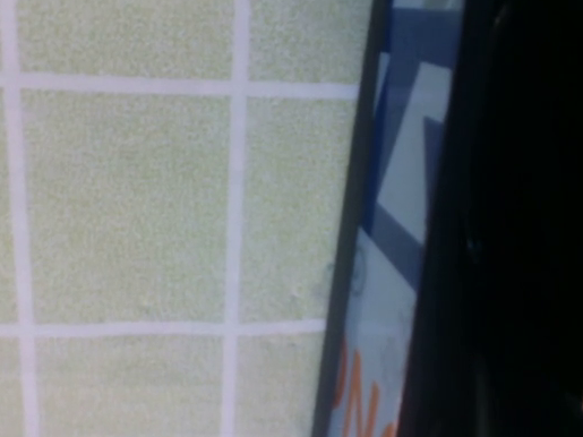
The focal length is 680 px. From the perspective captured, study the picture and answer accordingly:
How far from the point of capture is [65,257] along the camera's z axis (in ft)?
0.42

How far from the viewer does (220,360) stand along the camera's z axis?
5.44 inches

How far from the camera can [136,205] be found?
12.6cm

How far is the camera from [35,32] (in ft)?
0.38

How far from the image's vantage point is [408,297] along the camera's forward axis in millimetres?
106

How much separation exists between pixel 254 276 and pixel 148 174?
29mm

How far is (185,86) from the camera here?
12.1cm

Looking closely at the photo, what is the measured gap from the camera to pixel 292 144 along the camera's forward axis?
0.13m

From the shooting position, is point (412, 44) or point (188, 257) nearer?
point (412, 44)

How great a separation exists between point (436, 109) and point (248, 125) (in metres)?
0.04

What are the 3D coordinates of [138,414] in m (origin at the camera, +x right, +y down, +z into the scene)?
(-0.031, 0.040, 0.139)

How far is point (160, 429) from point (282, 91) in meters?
0.07

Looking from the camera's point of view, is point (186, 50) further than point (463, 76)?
Yes

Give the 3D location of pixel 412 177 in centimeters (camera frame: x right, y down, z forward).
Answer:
(1.8, -0.6, 10.5)

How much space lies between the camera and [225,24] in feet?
0.39

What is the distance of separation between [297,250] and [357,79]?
34 mm

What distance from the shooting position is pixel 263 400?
0.467 feet

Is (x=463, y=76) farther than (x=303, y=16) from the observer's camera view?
No

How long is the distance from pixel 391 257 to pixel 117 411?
6.6 centimetres

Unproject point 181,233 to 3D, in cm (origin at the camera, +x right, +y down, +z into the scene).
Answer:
(-2.1, 0.3, 12.9)
